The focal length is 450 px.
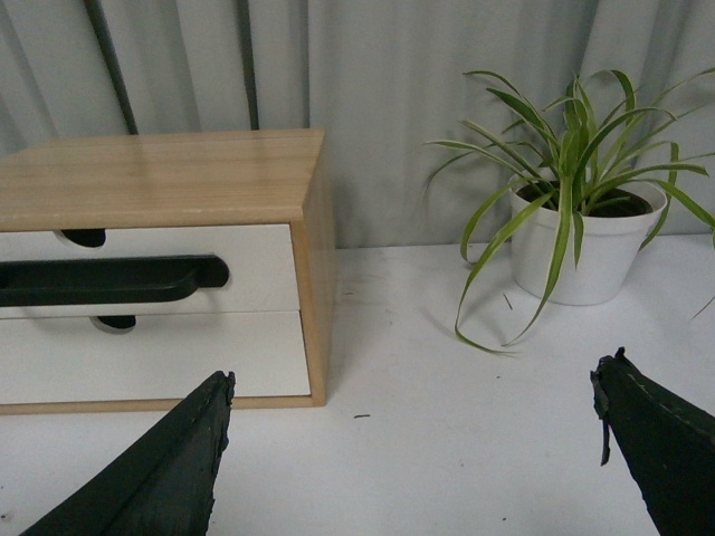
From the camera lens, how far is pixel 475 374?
46.2 cm

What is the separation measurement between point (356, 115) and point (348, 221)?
16.0 cm

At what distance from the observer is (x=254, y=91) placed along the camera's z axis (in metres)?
0.569

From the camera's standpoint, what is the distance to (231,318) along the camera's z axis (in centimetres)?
36.9

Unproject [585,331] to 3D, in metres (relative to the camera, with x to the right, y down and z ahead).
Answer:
(0.265, 0.067, 0.514)

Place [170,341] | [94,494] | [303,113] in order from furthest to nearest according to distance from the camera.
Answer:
[303,113], [170,341], [94,494]

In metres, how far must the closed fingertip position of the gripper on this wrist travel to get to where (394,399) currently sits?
0.352

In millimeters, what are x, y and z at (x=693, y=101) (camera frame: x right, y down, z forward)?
(426, -219, 560)

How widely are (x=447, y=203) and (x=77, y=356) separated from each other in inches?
19.64

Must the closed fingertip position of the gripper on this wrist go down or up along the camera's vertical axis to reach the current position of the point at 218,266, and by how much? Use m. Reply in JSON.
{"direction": "up", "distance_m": 0.028}

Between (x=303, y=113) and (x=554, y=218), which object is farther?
(x=303, y=113)

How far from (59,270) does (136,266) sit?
61mm

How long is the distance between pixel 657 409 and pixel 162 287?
0.310m

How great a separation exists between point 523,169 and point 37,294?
570 mm

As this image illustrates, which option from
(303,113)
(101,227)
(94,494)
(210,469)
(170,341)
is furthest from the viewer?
(303,113)

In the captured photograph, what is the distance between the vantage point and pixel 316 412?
0.423 m

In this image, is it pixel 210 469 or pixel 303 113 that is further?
pixel 303 113

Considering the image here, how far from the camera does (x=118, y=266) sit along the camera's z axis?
335 millimetres

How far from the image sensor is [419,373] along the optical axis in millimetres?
466

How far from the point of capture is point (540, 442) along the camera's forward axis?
386 mm

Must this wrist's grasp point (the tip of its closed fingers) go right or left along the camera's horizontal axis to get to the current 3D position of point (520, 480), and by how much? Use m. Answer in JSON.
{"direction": "right", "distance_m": 0.122}

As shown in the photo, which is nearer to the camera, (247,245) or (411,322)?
(247,245)

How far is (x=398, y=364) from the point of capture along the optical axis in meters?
0.479

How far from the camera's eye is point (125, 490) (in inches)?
2.59

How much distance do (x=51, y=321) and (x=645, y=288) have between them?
26.56 inches

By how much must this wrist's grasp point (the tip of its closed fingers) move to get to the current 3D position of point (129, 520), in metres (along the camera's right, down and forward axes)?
(-0.041, 0.014, -0.036)

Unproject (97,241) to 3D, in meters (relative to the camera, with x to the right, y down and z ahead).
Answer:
(-0.199, -0.024, 0.338)
